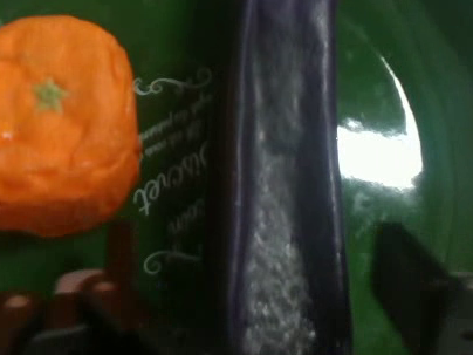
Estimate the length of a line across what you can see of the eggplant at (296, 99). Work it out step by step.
Real span ≈ 3.0 cm
Opposite edges: (234, 100), (335, 99)
Span in the image = √((335 − 234)² + (100 − 99)²) = 101 px
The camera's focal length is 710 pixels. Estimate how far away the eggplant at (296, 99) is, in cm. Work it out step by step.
Depth = focal length × real span / span in the image = 710 × 3.0 / 101 = 21.1 cm
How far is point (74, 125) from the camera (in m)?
0.186
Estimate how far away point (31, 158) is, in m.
0.182
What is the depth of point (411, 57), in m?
0.246
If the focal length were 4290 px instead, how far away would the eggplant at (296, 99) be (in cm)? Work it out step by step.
Depth = focal length × real span / span in the image = 4290 × 3.0 / 101 = 127.4 cm
